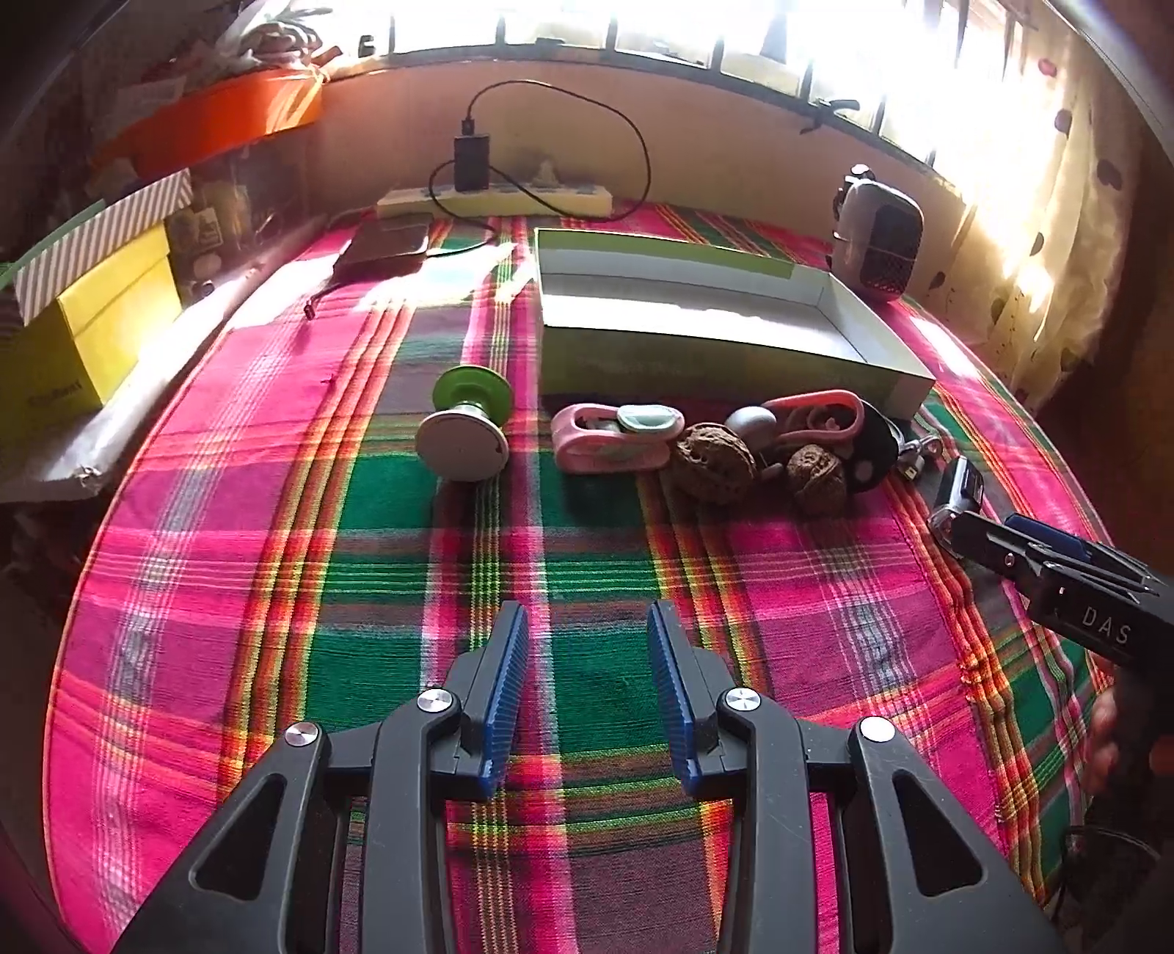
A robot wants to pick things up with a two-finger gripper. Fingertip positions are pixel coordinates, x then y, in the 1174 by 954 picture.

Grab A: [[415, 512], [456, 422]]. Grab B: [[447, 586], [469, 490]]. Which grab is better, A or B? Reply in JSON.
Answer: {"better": "A", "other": "misses"}

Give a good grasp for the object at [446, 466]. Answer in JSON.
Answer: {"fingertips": [[388, 459], [544, 472]]}

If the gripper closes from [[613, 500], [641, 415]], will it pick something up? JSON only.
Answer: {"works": true}

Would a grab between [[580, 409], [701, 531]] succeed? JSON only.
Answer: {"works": true}

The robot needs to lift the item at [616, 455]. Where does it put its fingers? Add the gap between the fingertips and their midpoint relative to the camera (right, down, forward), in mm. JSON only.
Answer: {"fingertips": [[548, 421], [756, 503]], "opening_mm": 90, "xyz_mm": [25, -15, 176]}

